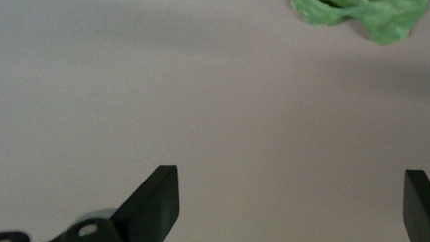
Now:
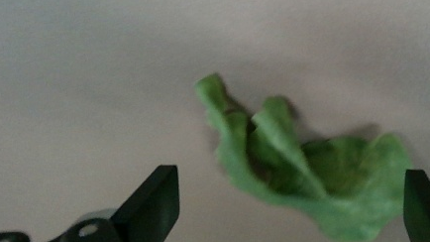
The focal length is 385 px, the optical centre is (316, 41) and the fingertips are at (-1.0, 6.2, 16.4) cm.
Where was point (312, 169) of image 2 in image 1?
out of view
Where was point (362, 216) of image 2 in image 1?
[393, 11]
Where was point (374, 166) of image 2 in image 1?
out of view
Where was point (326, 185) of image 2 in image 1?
out of view
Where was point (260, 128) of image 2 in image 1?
out of view
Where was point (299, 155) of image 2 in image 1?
out of view
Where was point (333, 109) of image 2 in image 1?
out of view
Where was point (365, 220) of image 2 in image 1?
[395, 15]
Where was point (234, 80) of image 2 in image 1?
out of view
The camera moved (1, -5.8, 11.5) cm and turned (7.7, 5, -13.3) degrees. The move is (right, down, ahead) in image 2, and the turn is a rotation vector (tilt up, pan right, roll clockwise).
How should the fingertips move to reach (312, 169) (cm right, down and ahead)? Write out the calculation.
Same point in image 1: out of view, so can't triangulate
Depth ~ 19.9 cm
Right of the camera = (x - centre x) * depth / focal length = (312 - 316) * 19.9 / 385 = -0.2 cm
Down from the camera = (y - centre y) * depth / focal length = (169 - 41) * 19.9 / 385 = 6.6 cm
Offset = (right, down, depth) - fingertips = (-0.2, 6.6, 19.9) - (-1.0, 6.2, 16.4) = (0.8, 0.4, 3.5) cm
If I closed now, would that point be between the fingertips? no
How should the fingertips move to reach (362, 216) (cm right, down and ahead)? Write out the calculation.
Same point in image 1: (393, 11)
Lens distortion: small
With the camera's turn undone = (393, 11) rotated by (-7.7, -5, 13.3) degrees = (358, 77)
Parallax in y = 77 - 216 = -139 px
Pixels from centre = 77 - 41 = 36 px
Depth = (focal length * move down - pixels from centre * move ahead) / parallax = (385 * (-5.8) - 36 * 11.5) / (-139) = (-2233 - 414) / (-139) = -2647 / (-139) = 19.0 cm
Right of the camera = (x - centre x) * depth / focal length = (362 - 316) * 19.0 / 385 = 2.3 cm
Down from the camera = (y - centre y) * depth / focal length = (216 - 41) * 19.0 / 385 = 8.6 cm
Offset = (right, down, depth) - fingertips = (2.3, 8.6, 19.0) - (-1.0, 6.2, 16.4) = (3.3, 2.4, 2.6) cm
If I closed now, would that point be between the fingertips? no
